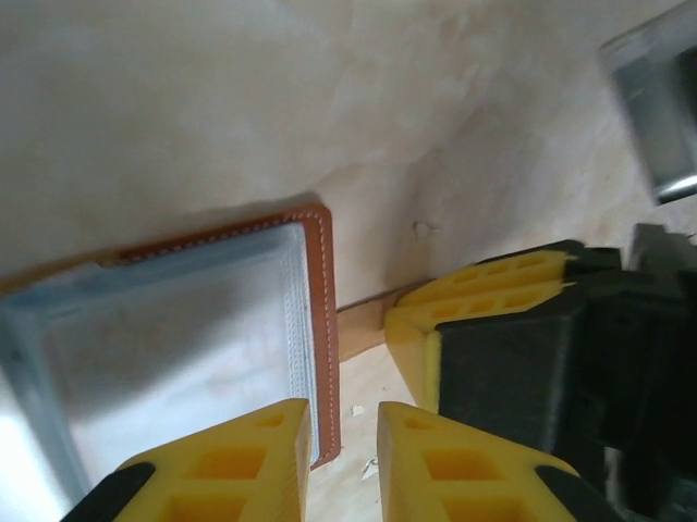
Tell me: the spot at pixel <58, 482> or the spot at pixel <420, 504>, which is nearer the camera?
the spot at pixel <420, 504>
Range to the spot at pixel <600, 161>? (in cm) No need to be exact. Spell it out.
twenty-three centimetres
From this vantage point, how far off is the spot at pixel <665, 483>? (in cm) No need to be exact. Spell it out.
nine centimetres
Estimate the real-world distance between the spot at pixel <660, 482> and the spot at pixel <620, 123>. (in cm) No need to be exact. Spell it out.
twenty centimetres
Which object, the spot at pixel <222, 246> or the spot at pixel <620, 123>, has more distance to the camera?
the spot at pixel <620, 123>
